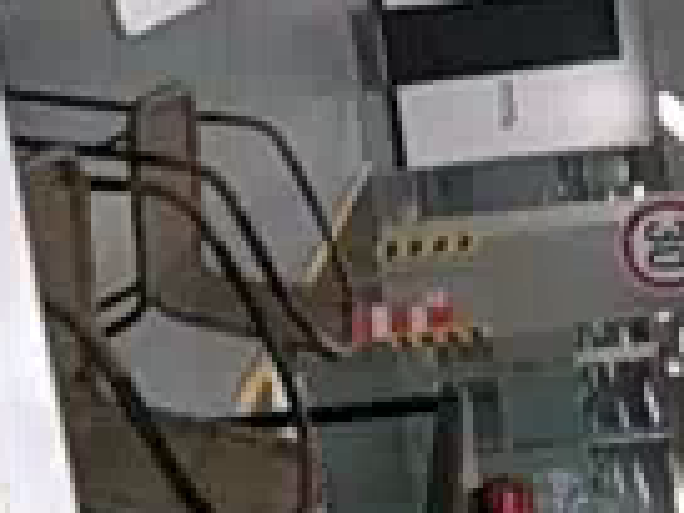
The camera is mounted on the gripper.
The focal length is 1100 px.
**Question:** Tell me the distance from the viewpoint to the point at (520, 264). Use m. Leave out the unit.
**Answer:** 8.03

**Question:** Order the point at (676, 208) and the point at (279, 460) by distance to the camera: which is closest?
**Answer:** point at (279, 460)

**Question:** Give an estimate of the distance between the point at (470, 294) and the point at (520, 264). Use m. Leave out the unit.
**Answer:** 0.43

